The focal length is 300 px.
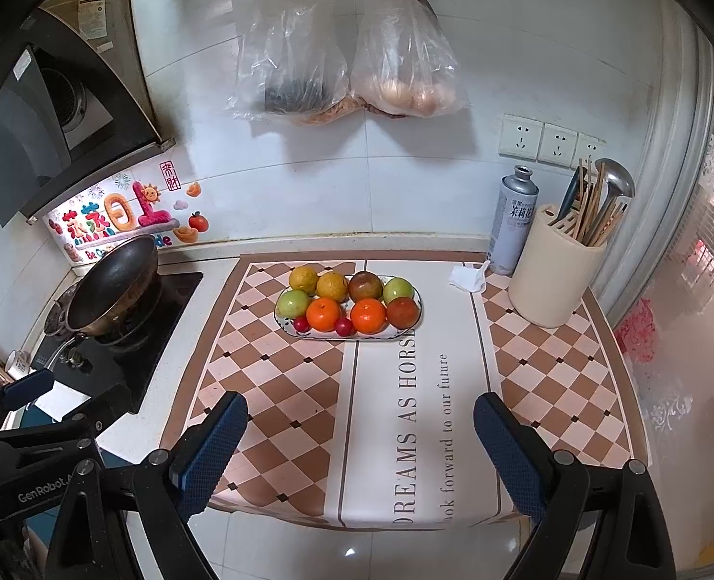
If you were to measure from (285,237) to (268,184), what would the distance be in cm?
14.6

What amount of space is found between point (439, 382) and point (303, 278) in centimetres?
31.4

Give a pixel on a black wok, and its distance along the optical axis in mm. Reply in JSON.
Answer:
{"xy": [112, 284], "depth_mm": 603}

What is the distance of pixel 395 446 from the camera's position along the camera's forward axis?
0.39m

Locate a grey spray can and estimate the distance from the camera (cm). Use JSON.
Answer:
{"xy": [513, 222], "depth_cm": 52.8}

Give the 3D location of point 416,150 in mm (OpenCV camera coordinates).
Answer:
(116, -278, 535)

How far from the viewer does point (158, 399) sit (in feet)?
1.51

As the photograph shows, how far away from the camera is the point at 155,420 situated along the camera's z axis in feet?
1.40

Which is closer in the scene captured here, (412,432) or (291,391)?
(412,432)

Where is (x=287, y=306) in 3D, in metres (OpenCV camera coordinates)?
(-0.127, 0.029, 0.535)

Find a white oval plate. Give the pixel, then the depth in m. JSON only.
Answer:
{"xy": [309, 334], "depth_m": 0.532}

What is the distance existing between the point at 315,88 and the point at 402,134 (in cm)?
20.1

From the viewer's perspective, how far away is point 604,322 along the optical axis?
496 millimetres

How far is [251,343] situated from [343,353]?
0.18 meters

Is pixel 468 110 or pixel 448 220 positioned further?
pixel 448 220

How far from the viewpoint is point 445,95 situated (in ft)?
1.21

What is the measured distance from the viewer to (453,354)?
1.614 ft

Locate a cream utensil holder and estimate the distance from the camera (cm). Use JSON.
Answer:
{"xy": [554, 274], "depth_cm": 43.3}

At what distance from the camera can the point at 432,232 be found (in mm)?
676

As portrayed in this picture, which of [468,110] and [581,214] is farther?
[468,110]

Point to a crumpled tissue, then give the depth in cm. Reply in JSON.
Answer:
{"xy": [470, 279], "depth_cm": 60.3}

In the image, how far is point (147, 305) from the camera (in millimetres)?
547
